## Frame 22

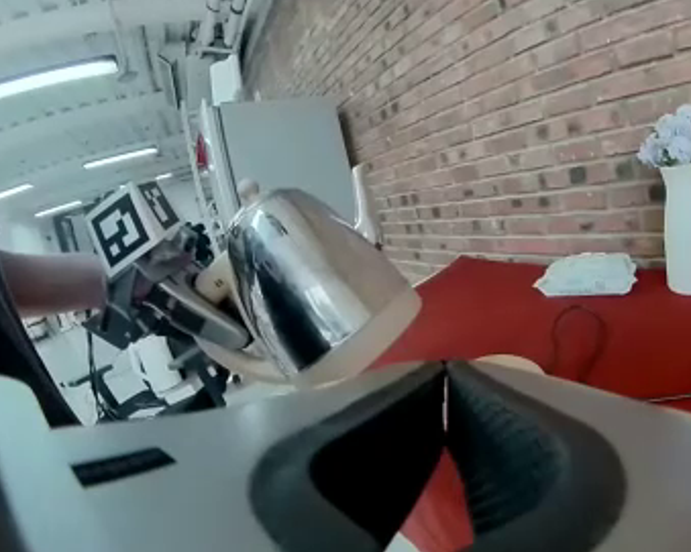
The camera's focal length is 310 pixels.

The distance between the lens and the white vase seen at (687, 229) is 304 mm.
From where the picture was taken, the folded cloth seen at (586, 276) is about 492 mm away.
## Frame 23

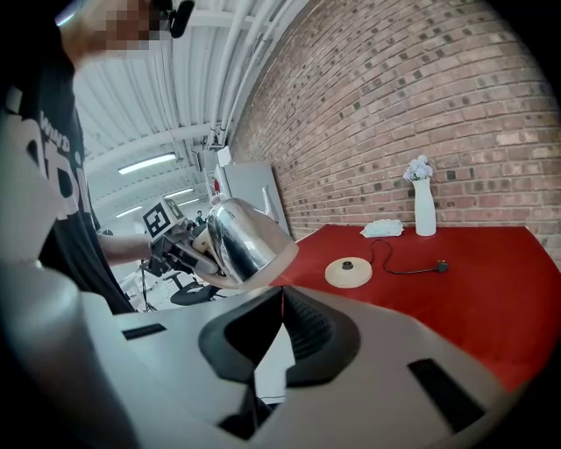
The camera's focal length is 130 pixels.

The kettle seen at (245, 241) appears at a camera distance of 228 mm.
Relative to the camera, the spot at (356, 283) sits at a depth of 339 mm.
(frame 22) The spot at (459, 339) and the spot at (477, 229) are 463 mm apart.
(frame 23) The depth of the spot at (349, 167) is 748 mm.
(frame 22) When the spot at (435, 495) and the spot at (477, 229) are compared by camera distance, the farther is the spot at (477, 229).
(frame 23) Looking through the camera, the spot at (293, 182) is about 1274 mm away.
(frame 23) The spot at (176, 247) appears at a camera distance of 216 mm.
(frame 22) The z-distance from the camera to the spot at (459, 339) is 567 mm.
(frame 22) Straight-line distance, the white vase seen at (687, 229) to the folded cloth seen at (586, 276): 219 mm.
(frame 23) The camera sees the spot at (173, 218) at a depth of 204 mm.
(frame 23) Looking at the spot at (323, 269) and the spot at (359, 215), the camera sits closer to the spot at (323, 269).
